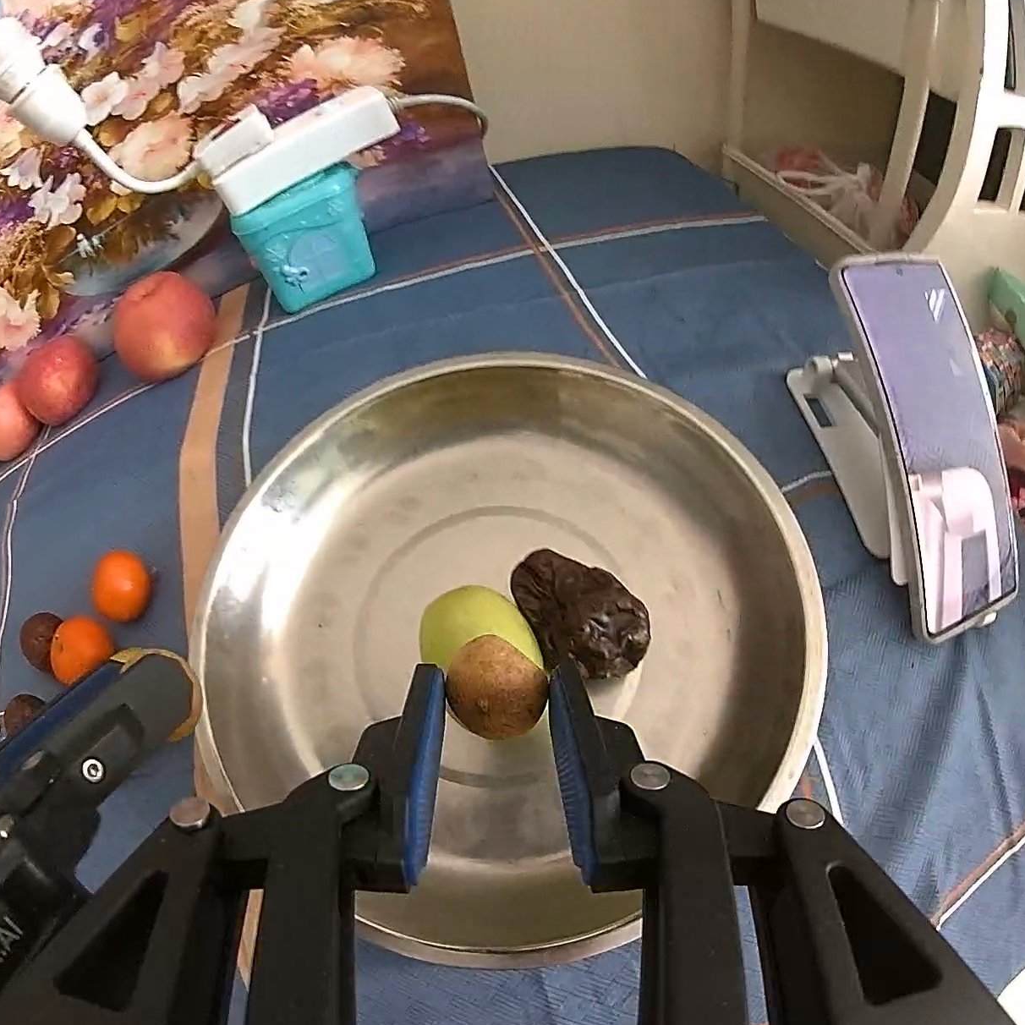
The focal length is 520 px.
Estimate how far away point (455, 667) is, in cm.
12.5
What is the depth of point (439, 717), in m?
0.10
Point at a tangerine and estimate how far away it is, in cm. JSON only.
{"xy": [123, 581], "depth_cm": 20.2}
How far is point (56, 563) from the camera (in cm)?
24.2
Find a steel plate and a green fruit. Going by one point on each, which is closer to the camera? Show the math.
Steel plate: at (457, 467), depth ≈ 22.6 cm
Green fruit: at (472, 612), depth ≈ 15.9 cm
Compare the depths: 15.9 < 22.6
Closer to the camera: green fruit
